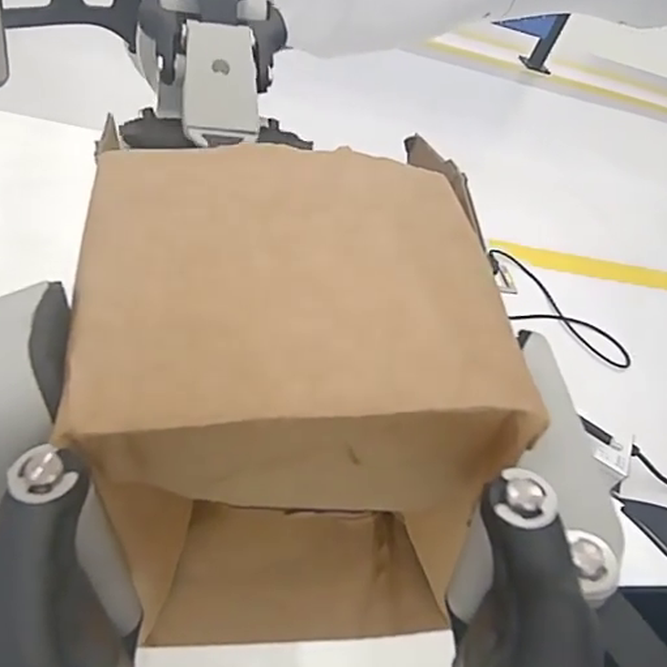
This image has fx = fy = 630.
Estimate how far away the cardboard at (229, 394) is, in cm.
9.6
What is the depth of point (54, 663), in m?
0.07
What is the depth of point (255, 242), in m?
0.11
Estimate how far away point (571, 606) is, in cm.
7.3
